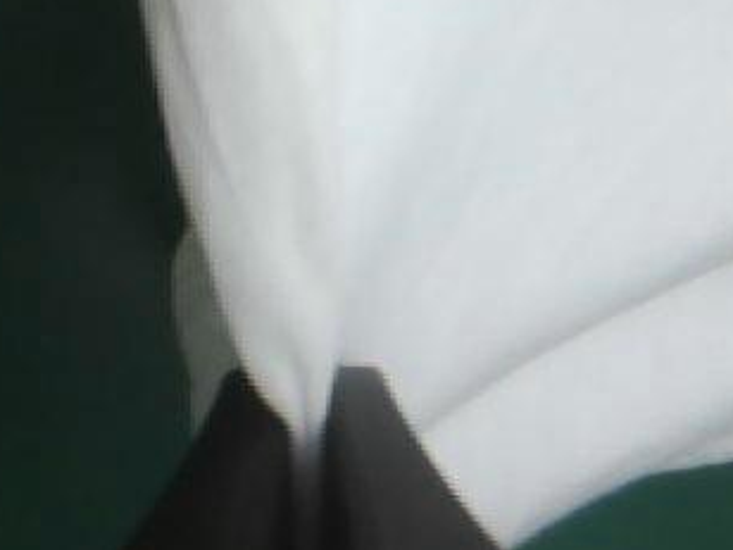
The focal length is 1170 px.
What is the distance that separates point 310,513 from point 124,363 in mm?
99

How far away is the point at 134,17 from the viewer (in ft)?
0.60

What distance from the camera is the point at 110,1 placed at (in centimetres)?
18.1

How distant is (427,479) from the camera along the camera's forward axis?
9.5 centimetres

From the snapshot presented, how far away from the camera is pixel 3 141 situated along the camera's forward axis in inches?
7.28

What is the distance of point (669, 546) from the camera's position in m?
0.25

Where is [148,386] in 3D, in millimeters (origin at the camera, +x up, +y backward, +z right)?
(-19, -207, -38)

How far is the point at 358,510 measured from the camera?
9.1 centimetres

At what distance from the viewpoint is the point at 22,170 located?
0.613 feet

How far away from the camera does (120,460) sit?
21.1cm

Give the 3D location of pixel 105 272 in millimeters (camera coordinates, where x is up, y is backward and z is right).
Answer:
(0, -197, -44)

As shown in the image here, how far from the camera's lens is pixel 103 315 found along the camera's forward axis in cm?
19.9

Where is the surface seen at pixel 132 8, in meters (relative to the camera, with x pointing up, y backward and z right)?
(0.042, -0.183, -0.037)

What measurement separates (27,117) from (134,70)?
1.9 cm
